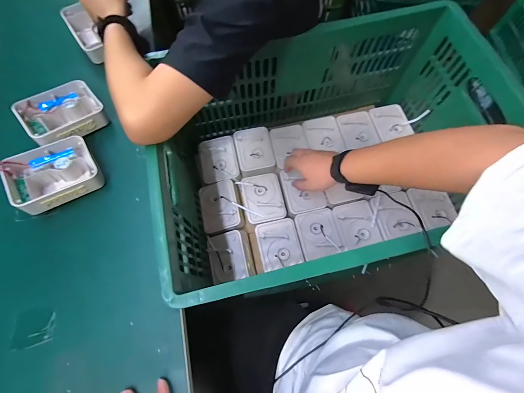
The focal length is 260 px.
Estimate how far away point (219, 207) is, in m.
0.65
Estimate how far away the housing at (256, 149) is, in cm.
72.7
